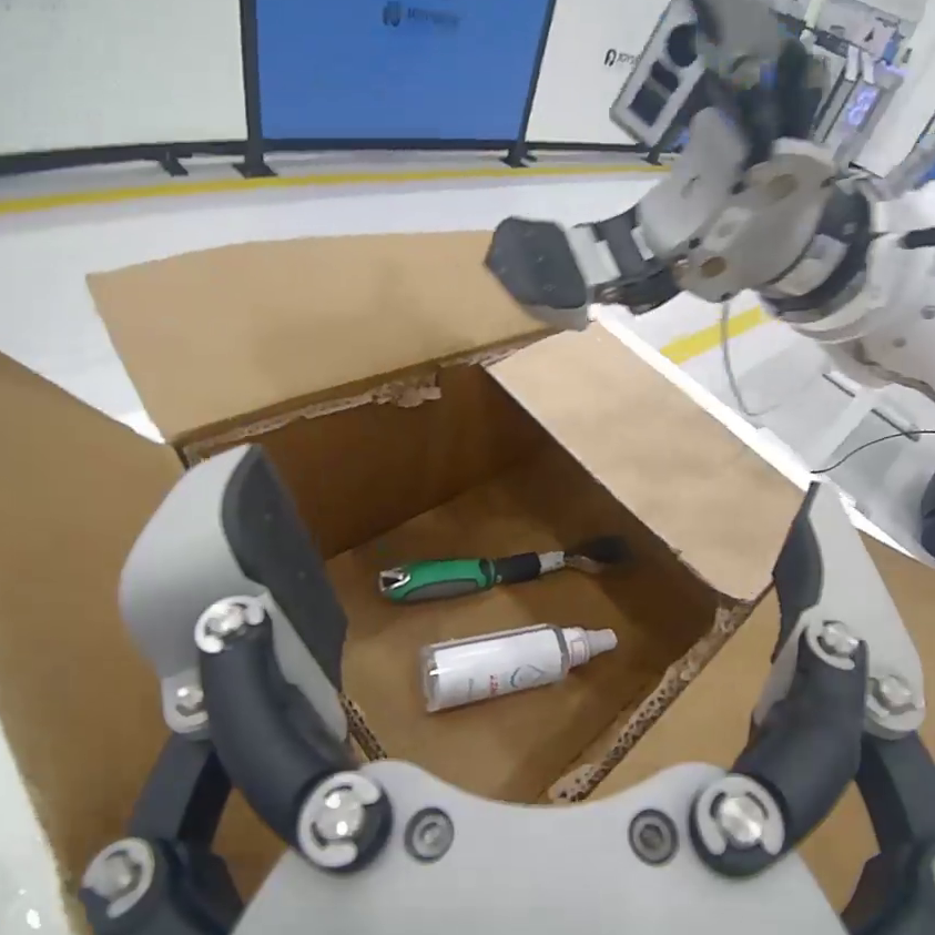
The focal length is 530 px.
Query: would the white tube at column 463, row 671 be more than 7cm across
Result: no
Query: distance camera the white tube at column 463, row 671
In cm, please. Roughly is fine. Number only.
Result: 33
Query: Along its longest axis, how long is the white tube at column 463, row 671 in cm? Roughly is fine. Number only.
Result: 14
